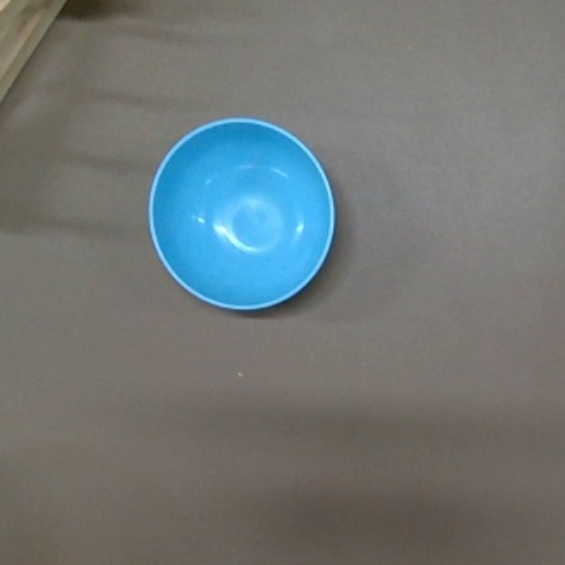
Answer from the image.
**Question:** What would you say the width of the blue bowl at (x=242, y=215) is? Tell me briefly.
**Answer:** It's about 137mm across.

